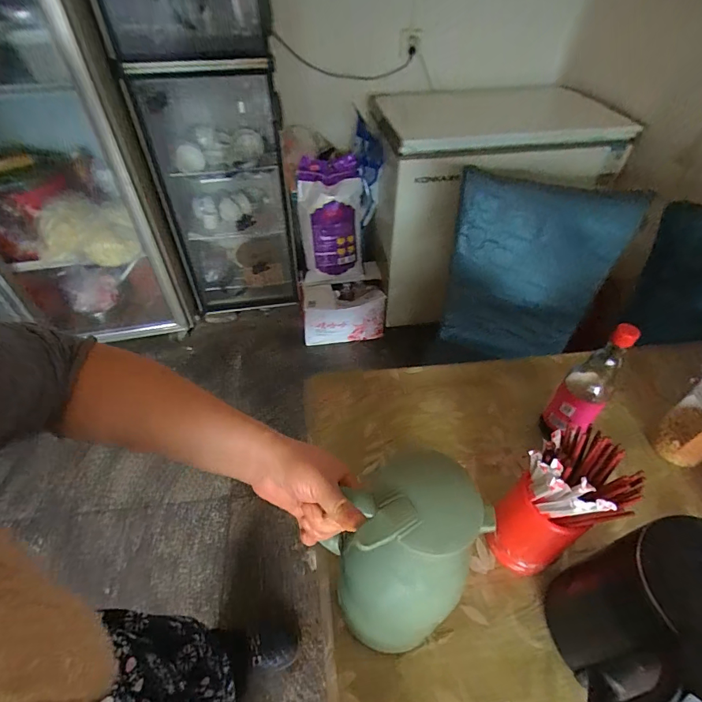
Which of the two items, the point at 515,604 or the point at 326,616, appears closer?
the point at 515,604

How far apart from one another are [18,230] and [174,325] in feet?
1.866

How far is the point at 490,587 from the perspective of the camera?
0.543m

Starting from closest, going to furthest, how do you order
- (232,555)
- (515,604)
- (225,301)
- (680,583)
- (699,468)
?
(680,583) < (515,604) < (699,468) < (232,555) < (225,301)

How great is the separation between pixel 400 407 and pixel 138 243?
114.9 centimetres

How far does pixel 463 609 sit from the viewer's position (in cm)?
52.7

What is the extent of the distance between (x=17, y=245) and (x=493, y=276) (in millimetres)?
1563

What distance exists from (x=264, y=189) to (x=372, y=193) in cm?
50.7

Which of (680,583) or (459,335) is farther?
(459,335)

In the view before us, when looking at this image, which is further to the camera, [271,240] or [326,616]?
[271,240]

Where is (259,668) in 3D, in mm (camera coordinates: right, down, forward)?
(-240, 835, 1046)

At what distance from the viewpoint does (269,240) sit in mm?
1758

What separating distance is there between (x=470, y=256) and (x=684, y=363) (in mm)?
565

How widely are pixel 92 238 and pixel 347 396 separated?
114.1 centimetres

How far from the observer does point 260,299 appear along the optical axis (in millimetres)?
1871

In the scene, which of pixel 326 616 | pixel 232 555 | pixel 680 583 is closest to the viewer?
pixel 680 583

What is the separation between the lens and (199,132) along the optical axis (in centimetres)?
141.8

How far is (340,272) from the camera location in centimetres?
178.4

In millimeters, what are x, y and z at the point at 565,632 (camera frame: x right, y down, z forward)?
(267, 351, 496)

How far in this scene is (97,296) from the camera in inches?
61.72

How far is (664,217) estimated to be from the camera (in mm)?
1016

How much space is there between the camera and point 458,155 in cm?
143.5

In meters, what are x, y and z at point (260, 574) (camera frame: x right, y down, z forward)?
(-0.278, 0.684, 1.218)
